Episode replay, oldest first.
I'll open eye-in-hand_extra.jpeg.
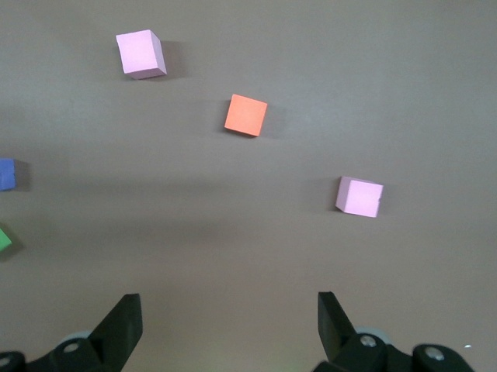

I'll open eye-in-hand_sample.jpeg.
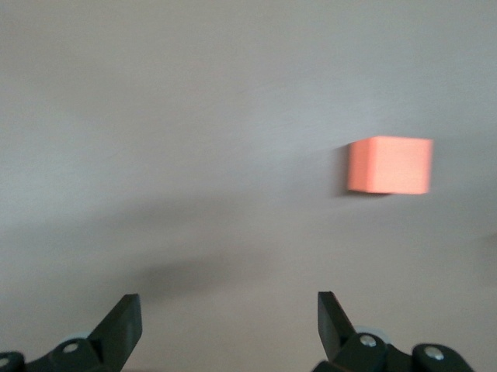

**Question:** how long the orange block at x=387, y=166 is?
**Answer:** 9.4cm

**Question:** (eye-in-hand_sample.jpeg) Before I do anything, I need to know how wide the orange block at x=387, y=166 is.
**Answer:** 6.2cm

